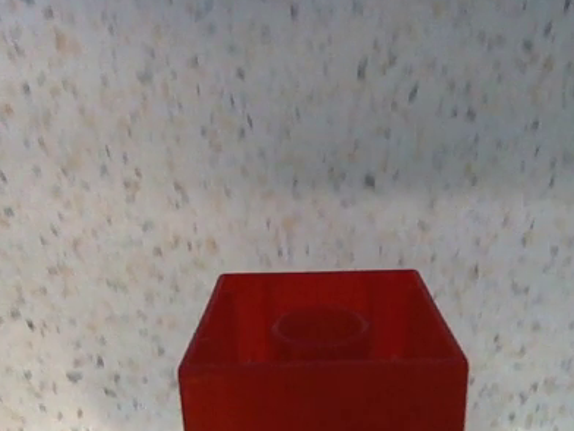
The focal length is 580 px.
From where the picture was taken, the surface at [472, 365] is about 173 mm away.
The surface at [400, 340] is at a depth of 95 mm.
In this image, the depth of the surface at [122, 91] is roughly 172 mm.
Looking through the camera, the surface at [305, 258] is about 173 mm away.
